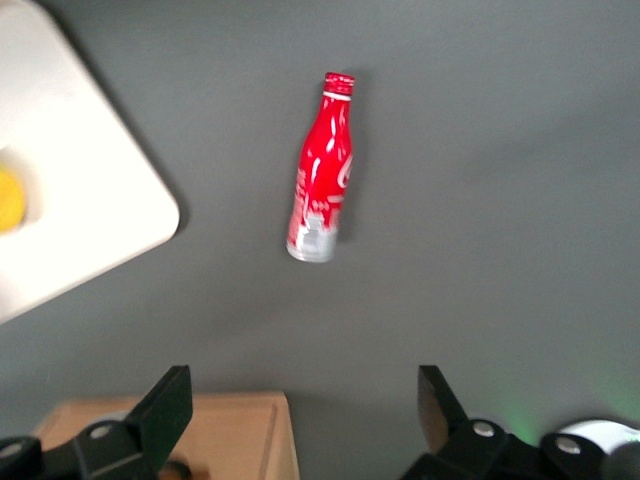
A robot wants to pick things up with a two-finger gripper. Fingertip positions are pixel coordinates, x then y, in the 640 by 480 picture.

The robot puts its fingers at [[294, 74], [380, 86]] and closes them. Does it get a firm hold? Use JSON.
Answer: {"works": false, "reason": "off_balance"}

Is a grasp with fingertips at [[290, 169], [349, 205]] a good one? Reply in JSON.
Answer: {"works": true}

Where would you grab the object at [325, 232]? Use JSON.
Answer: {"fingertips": [[288, 165], [357, 177]]}

